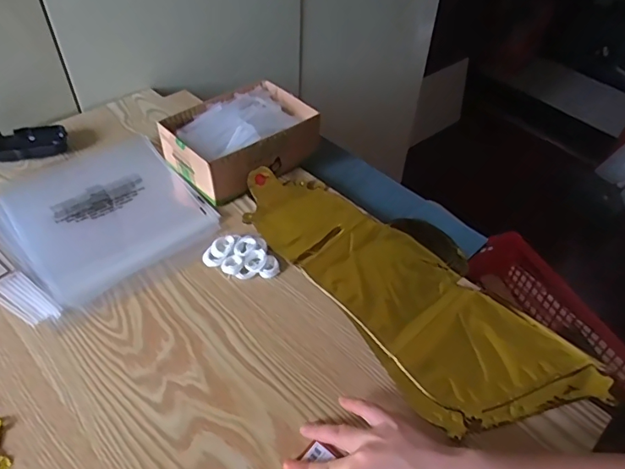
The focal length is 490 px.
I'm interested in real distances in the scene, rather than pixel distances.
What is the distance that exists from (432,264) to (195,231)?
11.57 inches

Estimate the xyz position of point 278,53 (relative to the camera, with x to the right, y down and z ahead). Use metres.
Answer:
(-0.071, -0.379, 1.035)

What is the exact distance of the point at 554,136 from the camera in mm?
2631

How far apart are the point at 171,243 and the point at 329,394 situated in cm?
26.9

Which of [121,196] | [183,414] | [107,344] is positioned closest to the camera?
[183,414]

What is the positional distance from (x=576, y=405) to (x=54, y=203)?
636 mm

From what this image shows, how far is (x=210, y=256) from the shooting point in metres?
0.57

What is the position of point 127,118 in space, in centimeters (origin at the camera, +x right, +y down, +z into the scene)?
(-29.6, -18.6, 78.9)

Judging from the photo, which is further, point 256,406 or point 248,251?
point 248,251

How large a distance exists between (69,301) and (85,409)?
0.432 ft

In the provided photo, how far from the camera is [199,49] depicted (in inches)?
37.78

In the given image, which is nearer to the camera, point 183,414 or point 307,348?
point 183,414

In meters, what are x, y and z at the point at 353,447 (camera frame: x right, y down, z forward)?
(0.033, 0.170, 0.393)

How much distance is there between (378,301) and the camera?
542 millimetres

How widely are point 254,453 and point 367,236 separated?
291mm

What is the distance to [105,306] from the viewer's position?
1.747 ft

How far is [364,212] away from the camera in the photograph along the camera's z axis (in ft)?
2.11

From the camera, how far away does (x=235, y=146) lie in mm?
641

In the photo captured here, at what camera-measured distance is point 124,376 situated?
47.5 cm

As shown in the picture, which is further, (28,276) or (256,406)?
(28,276)

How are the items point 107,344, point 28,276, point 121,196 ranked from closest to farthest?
point 107,344 → point 28,276 → point 121,196

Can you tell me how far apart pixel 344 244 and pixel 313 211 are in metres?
0.07

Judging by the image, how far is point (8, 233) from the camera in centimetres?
59.6
